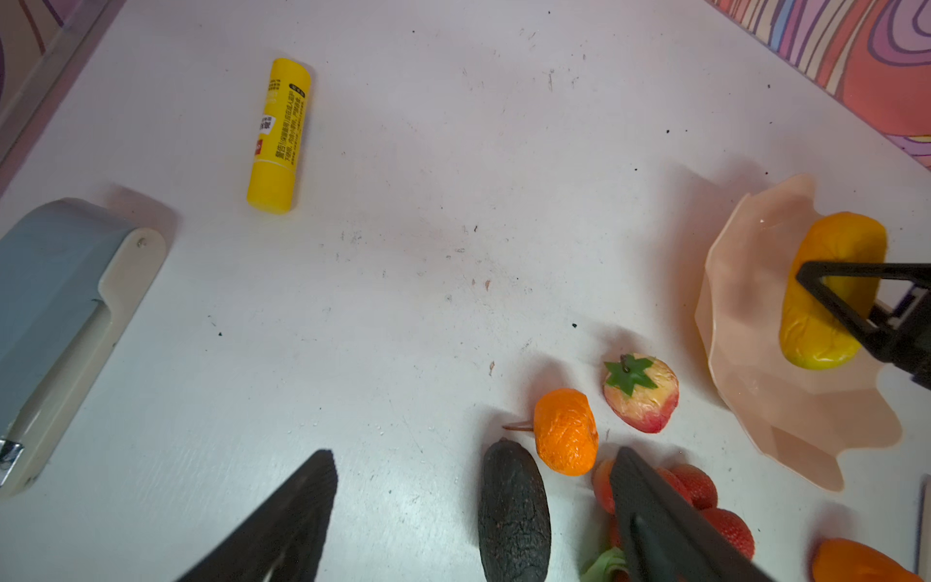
If a pointer landed on the dark avocado when it was meant for the strawberry at (725, 520), which direction would correct it, right or left?
Answer:
right
Splitting the image with a vertical line between the dark avocado and the strawberry at (725, 520), is the dark avocado in the right or left part?
Answer:
left
Reading the image from its top edge downward, does the strawberry at (725, 520) come after the small orange at (564, 419)?
Answer:
yes
